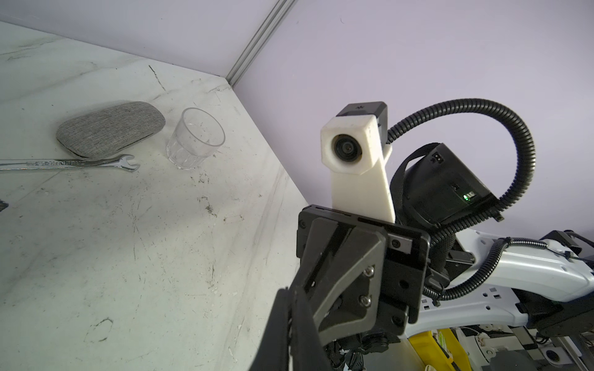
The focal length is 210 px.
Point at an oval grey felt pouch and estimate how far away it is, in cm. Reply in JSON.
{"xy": [96, 134], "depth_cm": 29.3}
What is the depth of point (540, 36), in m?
0.46
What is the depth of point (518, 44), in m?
0.47
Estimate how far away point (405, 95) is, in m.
0.58
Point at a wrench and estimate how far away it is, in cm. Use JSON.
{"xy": [118, 161], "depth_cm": 32.9}
